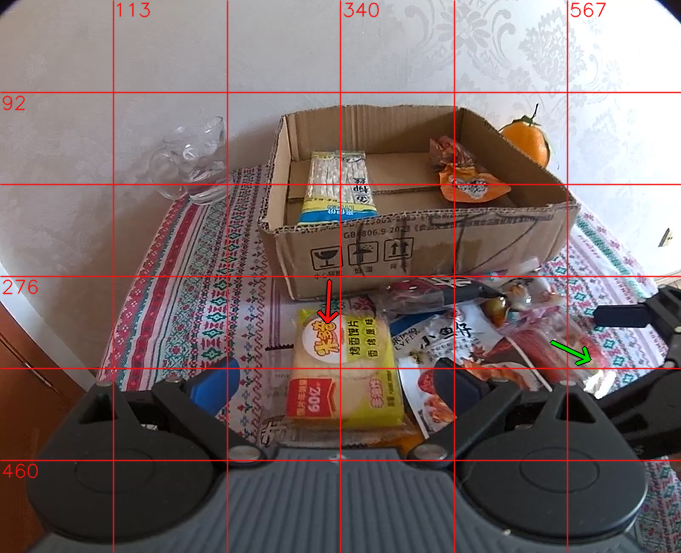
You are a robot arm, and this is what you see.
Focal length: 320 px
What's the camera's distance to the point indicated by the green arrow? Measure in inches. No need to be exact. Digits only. 6
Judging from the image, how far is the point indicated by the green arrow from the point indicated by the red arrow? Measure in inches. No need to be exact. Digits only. 7
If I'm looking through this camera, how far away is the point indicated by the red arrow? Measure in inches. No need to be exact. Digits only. 7
